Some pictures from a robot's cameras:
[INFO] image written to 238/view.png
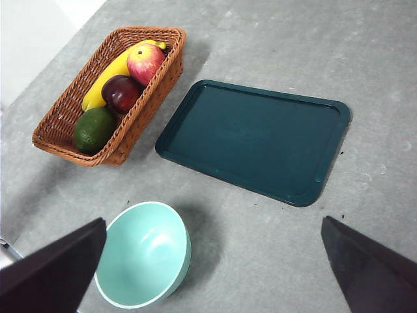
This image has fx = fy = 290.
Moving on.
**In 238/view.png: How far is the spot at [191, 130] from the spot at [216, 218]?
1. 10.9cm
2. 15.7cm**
2. 15.7cm

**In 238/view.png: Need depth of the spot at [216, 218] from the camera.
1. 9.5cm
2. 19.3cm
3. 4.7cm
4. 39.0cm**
4. 39.0cm

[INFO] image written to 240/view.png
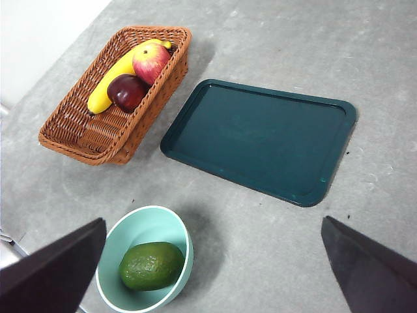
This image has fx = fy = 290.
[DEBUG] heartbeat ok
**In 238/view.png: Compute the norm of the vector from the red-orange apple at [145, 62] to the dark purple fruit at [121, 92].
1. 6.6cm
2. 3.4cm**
1. 6.6cm

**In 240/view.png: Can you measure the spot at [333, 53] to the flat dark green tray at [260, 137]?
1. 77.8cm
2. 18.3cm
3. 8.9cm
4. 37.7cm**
2. 18.3cm

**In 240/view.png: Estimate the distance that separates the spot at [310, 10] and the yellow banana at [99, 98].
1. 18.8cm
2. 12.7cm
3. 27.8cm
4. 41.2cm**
4. 41.2cm

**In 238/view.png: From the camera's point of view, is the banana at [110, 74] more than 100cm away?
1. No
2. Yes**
1. No

